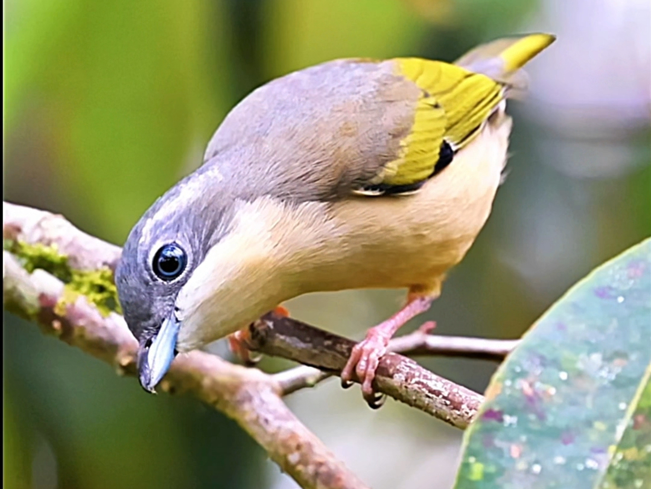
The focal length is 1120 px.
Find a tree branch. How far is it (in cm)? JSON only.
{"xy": [387, 372], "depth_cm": 23.6}
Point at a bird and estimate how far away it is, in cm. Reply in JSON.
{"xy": [327, 199], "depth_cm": 25.2}
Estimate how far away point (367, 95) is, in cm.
27.4
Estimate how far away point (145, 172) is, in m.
0.31
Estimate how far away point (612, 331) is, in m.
0.19
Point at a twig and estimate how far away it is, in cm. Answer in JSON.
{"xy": [409, 349], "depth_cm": 28.5}
